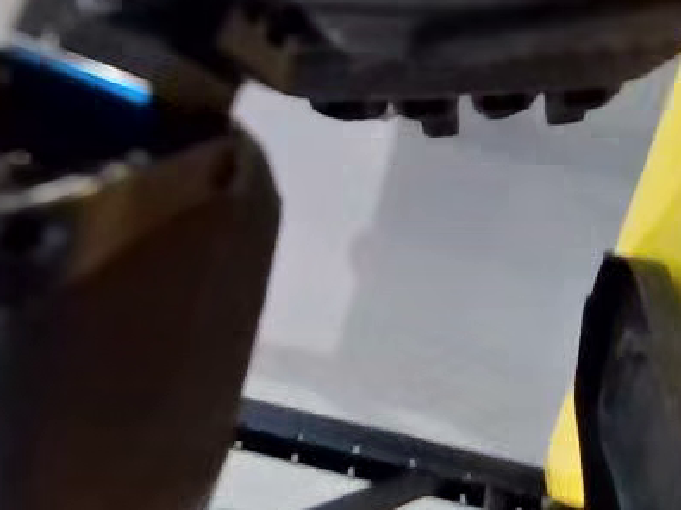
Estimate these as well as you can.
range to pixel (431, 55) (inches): 2.5
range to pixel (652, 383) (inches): 8.6
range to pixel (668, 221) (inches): 12.9
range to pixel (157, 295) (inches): 2.1
